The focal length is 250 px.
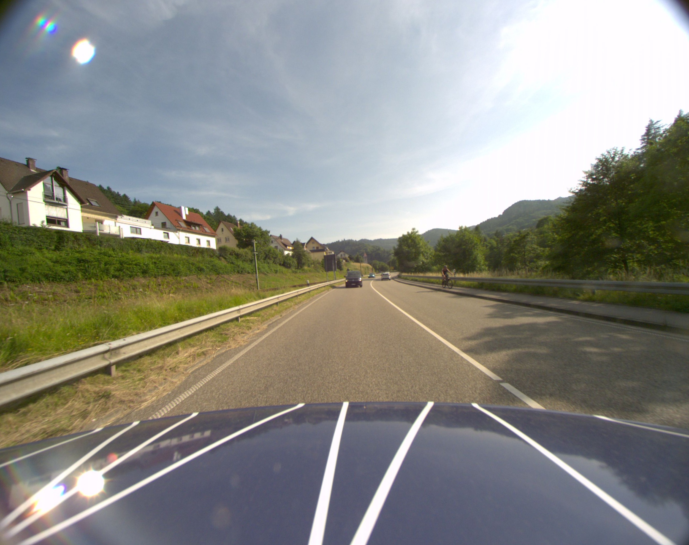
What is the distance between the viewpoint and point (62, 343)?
441 cm

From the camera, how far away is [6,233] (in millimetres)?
19329

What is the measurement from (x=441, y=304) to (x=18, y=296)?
85.1ft

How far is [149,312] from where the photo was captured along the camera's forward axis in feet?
21.7

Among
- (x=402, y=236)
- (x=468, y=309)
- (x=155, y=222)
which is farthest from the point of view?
(x=402, y=236)

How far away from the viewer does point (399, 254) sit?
67.5m

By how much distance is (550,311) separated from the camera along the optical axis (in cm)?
862

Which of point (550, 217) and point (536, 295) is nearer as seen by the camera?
point (536, 295)

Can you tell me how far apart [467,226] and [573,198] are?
48025mm

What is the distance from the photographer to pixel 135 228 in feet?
134

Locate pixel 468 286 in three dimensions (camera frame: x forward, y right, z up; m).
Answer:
(18.14, 8.96, -1.06)

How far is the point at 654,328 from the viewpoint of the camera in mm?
5811

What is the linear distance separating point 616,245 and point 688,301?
13.0 metres

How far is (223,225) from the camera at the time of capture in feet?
217

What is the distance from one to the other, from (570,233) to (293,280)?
1743 inches

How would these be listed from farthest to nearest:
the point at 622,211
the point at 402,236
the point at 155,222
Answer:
the point at 402,236, the point at 155,222, the point at 622,211

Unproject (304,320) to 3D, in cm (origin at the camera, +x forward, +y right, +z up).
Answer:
(932, -148, -180)

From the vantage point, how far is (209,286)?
1252 inches

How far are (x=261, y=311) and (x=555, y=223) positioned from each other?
29.3 meters

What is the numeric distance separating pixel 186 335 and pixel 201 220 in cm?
6174

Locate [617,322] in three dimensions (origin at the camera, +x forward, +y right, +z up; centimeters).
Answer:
(655, 722, -133)

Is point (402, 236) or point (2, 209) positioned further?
point (402, 236)
